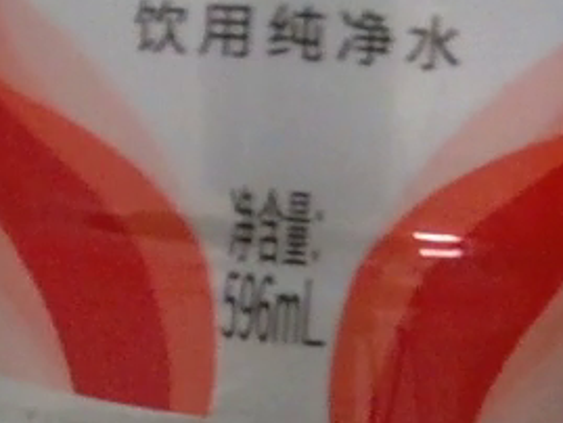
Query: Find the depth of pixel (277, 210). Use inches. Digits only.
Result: 3.2
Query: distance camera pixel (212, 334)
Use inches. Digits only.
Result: 3.1
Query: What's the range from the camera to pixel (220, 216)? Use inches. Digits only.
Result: 3.2
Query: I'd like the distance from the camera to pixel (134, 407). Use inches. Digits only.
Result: 3.1
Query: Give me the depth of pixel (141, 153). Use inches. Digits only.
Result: 3.2
